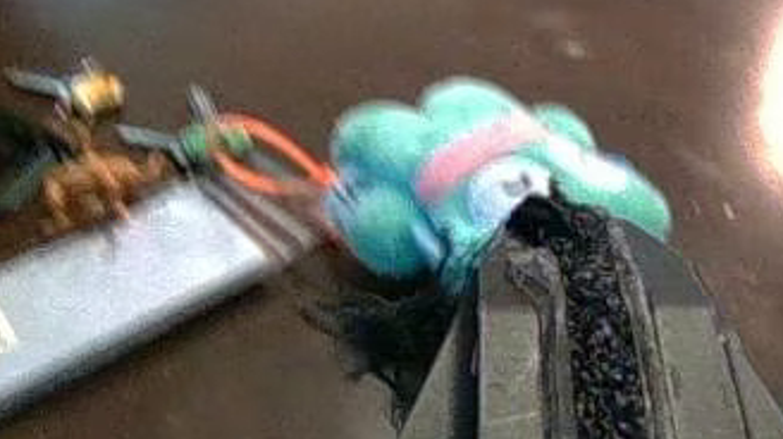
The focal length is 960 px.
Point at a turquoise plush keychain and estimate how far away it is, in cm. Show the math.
Pixel: (438, 172)
Edge pixels: (331, 218), (596, 147)
Apparent size = √((596 − 331)² + (218 − 147)²) = 274 px
Actual size ≈ 7.6 cm
Depth = focal length × actual size ÷ apparent size = 960 × 7.6 ÷ 274 = 26.6 cm
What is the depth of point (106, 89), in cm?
34.7
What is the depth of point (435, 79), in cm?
36.4
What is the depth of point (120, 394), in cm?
24.6
